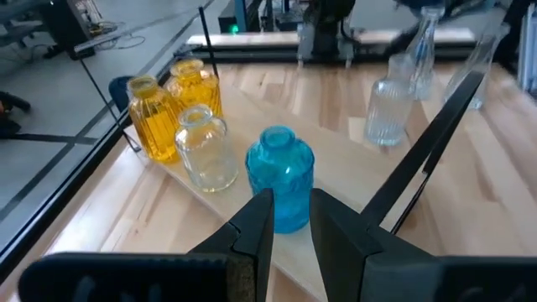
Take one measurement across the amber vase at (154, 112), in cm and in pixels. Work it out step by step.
Real size ≈ 11.0 cm
Edge pixels: (153, 78), (156, 160)
Size in pixels = sqrt((156 - 153)^2 + (160 - 78)^2) = 82 px
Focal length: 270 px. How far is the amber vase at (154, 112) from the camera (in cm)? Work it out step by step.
Depth = focal length * real size / size in pixels = 270 * 11.0 / 82 = 36.2 cm
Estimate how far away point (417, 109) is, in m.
0.485
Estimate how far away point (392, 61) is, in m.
0.358
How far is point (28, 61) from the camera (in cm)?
297.5
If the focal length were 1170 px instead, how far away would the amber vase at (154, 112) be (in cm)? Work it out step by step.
Depth = focal length * real size / size in pixels = 1170 * 11.0 / 82 = 157.0 cm
